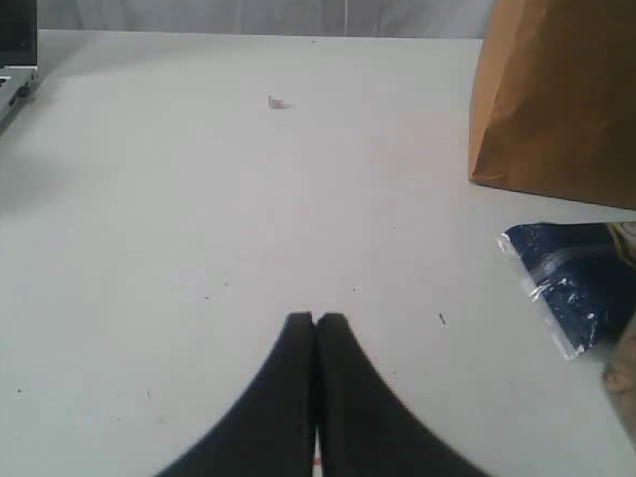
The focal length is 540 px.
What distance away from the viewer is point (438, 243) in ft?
1.222

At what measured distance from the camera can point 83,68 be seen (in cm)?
58.4

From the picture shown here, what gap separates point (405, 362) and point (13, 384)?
0.647ft

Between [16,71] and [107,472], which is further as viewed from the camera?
[16,71]

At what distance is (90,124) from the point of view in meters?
0.481

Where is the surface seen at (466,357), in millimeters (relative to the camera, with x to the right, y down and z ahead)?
(80, 64, 298)

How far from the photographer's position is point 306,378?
0.089 m

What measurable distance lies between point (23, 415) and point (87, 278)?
3.64 inches

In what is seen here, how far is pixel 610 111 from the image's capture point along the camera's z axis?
351mm

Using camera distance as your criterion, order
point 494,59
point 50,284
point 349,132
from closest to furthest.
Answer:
point 50,284, point 494,59, point 349,132

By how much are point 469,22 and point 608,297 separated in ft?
1.795

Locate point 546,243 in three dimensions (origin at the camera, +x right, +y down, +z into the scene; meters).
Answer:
(0.142, 0.003, 0.340)

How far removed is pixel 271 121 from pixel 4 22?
28.6 cm

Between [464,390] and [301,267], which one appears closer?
[464,390]

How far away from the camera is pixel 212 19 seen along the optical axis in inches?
29.03

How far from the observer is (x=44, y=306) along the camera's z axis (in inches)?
12.13

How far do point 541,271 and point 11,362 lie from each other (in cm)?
30.0

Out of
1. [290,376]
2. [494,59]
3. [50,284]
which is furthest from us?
[494,59]

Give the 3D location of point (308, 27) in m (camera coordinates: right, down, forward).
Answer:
(-0.014, -0.296, 0.741)

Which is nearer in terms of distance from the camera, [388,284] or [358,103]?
[388,284]

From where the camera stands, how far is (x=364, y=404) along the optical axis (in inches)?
3.20

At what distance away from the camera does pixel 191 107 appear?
1.707ft

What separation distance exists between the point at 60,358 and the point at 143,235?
10.5cm
